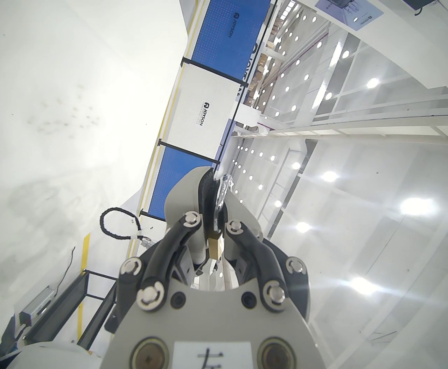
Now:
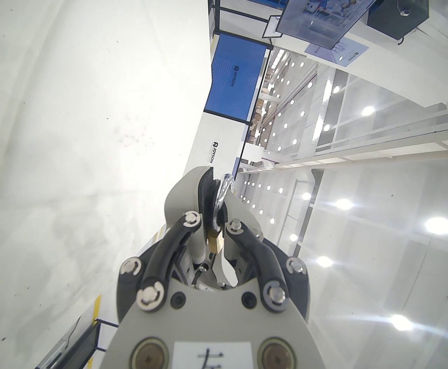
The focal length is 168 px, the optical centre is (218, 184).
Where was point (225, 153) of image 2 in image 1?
[217, 115]
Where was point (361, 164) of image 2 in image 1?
[354, 139]
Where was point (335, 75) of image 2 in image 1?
[347, 37]
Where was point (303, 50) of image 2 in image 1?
[313, 4]
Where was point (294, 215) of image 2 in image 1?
[282, 183]
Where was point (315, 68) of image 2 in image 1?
[327, 26]
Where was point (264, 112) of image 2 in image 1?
[266, 71]
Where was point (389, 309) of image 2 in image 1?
[354, 273]
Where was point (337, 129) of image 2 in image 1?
[339, 99]
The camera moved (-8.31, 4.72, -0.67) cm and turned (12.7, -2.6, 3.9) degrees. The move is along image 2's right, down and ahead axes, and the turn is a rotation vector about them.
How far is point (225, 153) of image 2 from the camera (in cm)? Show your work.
Match in image 1: (217, 115)
Lens distortion: small
Corrected for the turn = (217, 115) rotated by (-12.7, 2.6, -3.9) degrees = (221, 155)
Shift in x = 221 - 225 = -4 px, too small to triangulate
Estimated depth ~ 310.0 cm
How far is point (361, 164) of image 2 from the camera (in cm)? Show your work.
Match in image 1: (354, 139)
Lens distortion: too large to triangulate
Estimated depth ~ 643.9 cm
